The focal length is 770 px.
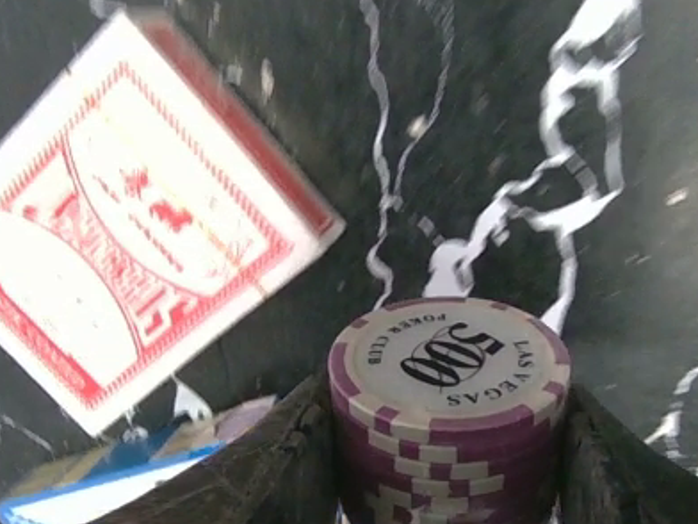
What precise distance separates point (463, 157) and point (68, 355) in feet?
0.370

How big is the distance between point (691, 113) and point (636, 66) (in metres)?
0.016

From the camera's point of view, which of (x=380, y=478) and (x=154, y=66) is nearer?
(x=380, y=478)

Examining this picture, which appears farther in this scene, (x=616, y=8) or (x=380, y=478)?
(x=616, y=8)

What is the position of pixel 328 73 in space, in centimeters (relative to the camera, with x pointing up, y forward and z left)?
(4.3, 18.1, 0.4)

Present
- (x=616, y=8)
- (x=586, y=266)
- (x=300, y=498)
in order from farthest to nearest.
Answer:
(x=586, y=266) > (x=616, y=8) > (x=300, y=498)

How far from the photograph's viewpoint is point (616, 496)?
0.274 feet

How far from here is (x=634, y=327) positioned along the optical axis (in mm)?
180

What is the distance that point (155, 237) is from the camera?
0.188 meters

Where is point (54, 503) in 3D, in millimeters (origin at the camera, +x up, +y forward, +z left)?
(-68, 226, 82)

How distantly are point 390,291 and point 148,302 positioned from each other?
5.9 cm

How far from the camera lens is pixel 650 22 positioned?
0.157 meters

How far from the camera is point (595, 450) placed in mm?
99

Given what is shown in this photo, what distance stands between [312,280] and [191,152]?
4.5 centimetres

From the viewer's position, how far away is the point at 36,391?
0.794 feet

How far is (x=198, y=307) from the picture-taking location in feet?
0.627

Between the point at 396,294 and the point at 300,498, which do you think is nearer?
the point at 300,498

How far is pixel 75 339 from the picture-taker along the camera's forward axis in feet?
0.673

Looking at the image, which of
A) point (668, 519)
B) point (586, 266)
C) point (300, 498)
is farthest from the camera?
point (586, 266)

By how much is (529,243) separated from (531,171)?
0.017 m

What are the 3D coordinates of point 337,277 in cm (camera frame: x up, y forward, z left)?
(-0.4, 19.9, 0.2)

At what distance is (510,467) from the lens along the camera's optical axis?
11.2 cm

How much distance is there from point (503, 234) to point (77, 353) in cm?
11.2
